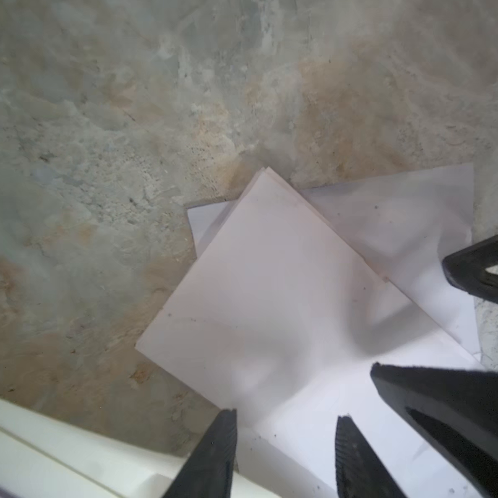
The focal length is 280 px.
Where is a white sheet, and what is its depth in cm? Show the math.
Position in the image: (277, 322)
Edges: (239, 466), (401, 293)
Size in the image = √((401 − 239)² + (466 − 293)²) = 237 px
Physical size ≈ 10.7 cm
Depth = focal length × physical size / size in the image = 280 × 10.7 / 237 = 12.6 cm
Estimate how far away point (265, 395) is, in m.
0.129
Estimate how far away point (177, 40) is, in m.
0.106
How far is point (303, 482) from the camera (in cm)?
13.8
